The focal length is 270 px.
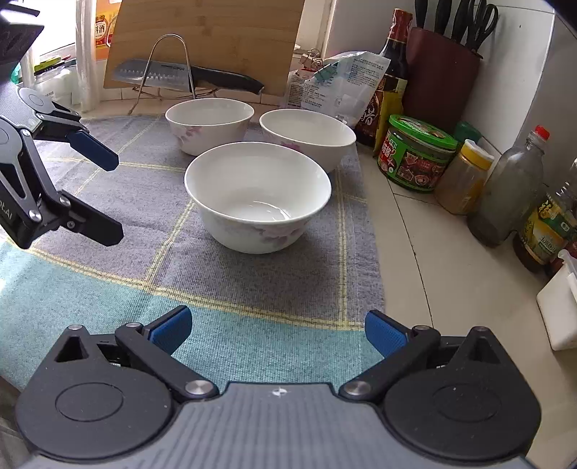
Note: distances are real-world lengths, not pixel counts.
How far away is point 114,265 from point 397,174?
1.128ft

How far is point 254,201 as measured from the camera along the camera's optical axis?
0.818ft

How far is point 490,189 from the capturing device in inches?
10.23

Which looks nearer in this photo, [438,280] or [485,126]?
[438,280]

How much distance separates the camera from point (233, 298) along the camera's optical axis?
0.187 meters

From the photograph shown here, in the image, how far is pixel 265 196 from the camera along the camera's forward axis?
9.76 inches

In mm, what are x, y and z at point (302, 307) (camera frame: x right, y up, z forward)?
(16, -43, 190)

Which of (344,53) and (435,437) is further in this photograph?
(344,53)

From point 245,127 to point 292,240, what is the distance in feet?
0.548

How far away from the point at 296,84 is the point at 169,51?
0.230 metres

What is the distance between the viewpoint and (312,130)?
0.327 m

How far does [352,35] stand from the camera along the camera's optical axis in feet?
1.181

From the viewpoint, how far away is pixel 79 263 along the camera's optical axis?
0.182 meters

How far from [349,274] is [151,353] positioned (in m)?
0.174

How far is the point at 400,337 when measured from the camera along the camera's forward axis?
9.2 centimetres

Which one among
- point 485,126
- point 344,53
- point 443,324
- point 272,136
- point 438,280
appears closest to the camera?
point 443,324

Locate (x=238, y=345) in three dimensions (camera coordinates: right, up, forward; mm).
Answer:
(-26, -64, 164)

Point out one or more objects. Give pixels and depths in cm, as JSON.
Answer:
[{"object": "knife", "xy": [183, 76], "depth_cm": 35.7}, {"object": "wooden board", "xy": [202, 40], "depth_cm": 33.3}]
